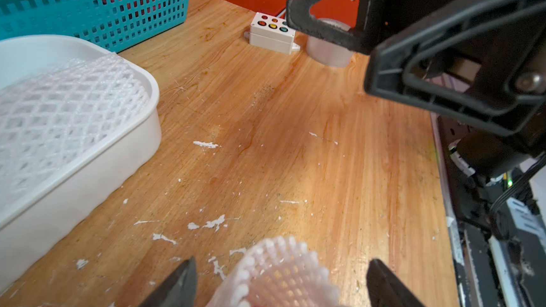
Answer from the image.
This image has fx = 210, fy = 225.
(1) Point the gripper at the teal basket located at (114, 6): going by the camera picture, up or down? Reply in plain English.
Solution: Seen from the hand camera, aiming at the teal basket located at (114, 6) calls for a shift up.
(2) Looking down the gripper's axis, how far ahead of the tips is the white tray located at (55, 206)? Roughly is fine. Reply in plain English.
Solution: The axial distance from the jaws to the white tray located at (55, 206) is 2 inches.
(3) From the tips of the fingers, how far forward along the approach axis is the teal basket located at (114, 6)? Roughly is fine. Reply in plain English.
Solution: Only counting the approach direction, the teal basket located at (114, 6) is forward of the fingertip plane by 10 inches.
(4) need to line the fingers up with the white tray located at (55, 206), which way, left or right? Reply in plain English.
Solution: With the gripper as reference, the white tray located at (55, 206) sits to the left.
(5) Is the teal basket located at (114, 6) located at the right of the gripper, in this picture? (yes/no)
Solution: No.
